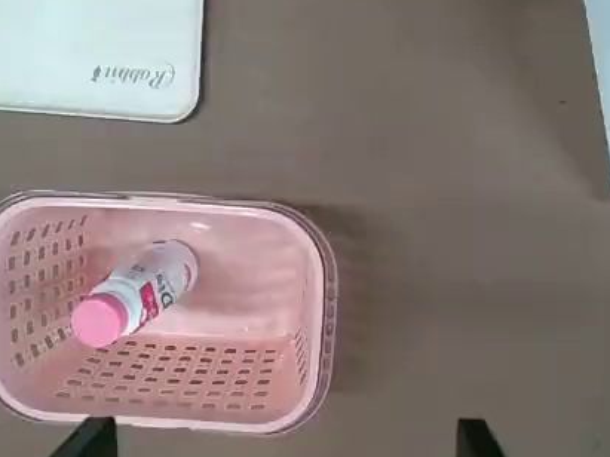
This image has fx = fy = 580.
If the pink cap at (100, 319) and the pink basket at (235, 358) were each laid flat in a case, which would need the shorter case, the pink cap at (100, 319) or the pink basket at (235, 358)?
The pink cap.
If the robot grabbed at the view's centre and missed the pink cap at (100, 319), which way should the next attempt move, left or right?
Left.
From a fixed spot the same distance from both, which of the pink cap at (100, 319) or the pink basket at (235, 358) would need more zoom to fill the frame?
The pink cap.
